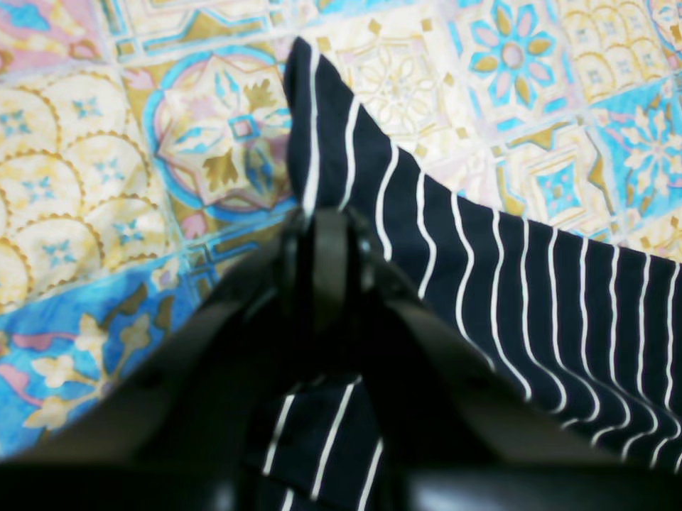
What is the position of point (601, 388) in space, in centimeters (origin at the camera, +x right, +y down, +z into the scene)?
(15.0, 7.7, 22.8)

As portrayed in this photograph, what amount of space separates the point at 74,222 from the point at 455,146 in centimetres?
19.7

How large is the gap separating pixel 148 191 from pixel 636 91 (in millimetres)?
330

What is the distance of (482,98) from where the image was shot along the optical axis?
0.235 metres

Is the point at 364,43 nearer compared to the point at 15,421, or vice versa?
the point at 15,421

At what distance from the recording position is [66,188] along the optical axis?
16.2cm

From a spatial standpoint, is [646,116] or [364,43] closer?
[364,43]

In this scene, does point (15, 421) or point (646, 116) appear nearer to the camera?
point (15, 421)

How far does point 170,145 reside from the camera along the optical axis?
0.177 m

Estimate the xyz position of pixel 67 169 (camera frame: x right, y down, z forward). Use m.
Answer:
(-0.119, -0.037, 0.163)

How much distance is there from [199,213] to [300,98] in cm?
7.5

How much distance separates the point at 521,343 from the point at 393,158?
0.120 meters

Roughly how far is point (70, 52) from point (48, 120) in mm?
34

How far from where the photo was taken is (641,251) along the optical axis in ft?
0.870

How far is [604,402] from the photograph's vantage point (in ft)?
0.729

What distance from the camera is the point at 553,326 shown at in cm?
22.2

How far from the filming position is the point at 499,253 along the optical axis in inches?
8.24

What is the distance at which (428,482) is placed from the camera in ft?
0.133

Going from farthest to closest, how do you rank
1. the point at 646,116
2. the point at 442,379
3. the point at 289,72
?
the point at 646,116
the point at 289,72
the point at 442,379

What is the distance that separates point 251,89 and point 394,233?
10.1cm

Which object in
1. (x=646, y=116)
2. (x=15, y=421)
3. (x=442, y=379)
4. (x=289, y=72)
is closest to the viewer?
(x=442, y=379)

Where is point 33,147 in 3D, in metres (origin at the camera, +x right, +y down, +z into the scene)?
(-0.133, -0.047, 0.159)

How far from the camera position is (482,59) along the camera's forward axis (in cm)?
23.9
